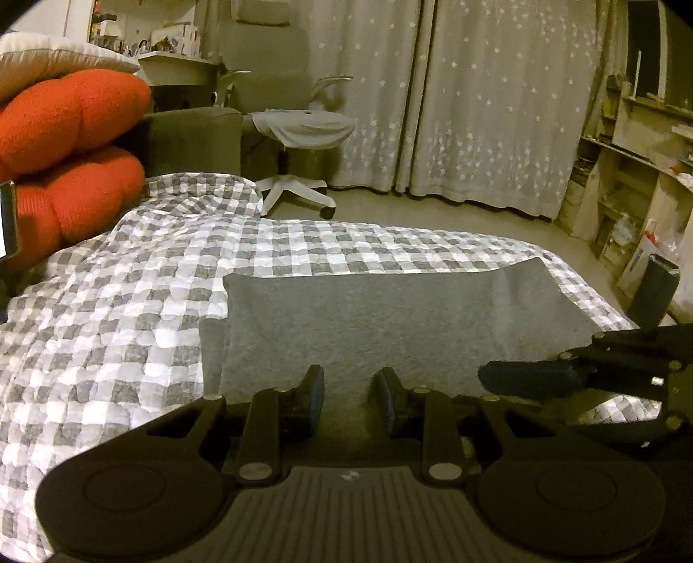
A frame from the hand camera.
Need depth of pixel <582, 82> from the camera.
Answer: Around 51.9 inches.
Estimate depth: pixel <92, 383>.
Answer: About 5.7 inches from the camera.
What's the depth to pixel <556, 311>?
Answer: 8.3 inches from the camera.
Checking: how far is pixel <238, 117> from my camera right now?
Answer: Pixel <238, 117> sits about 21.8 inches away.
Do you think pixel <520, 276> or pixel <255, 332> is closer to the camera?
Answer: Pixel <255, 332>.
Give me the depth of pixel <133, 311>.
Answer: About 7.9 inches.
